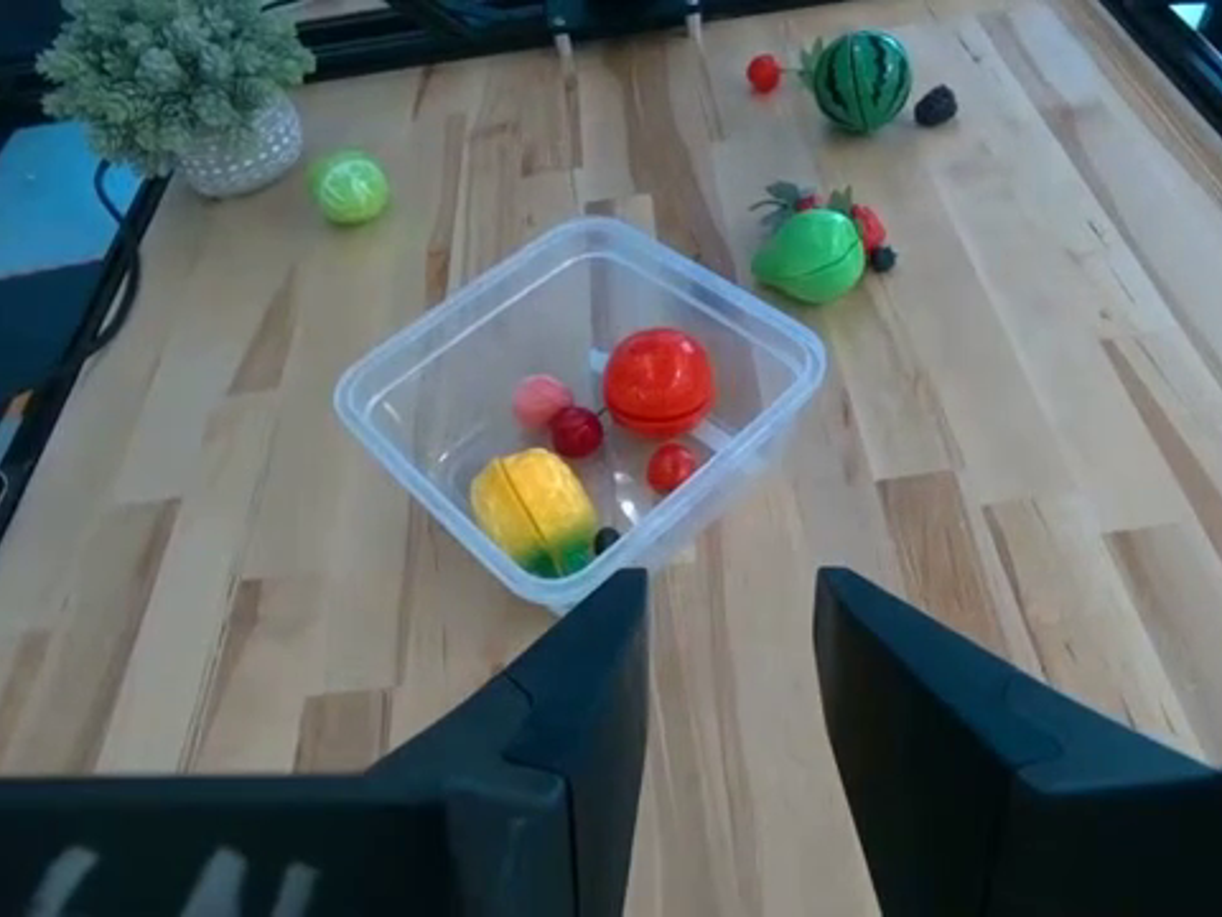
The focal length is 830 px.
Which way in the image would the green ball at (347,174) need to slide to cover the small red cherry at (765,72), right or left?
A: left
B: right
B

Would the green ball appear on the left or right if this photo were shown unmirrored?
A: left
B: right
A

